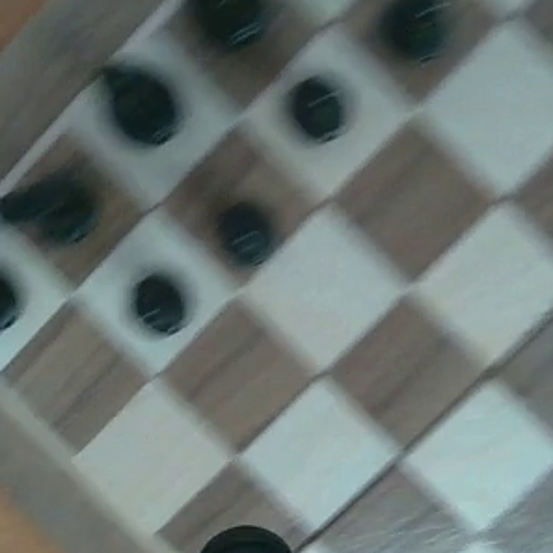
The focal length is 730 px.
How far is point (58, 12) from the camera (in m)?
0.179
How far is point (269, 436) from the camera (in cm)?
18.6
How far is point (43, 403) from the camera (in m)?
0.190
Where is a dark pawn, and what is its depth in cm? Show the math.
Position in the image: (142, 101)
Edge pixels: (130, 66), (156, 144)
Size in pixels = √((156 - 130)² + (144 - 66)²) = 82 px
Actual size ≈ 2.0 cm
Distance from the camera = focal length · actual size / size in pixels = 730 · 2.0 / 82 = 17.8 cm
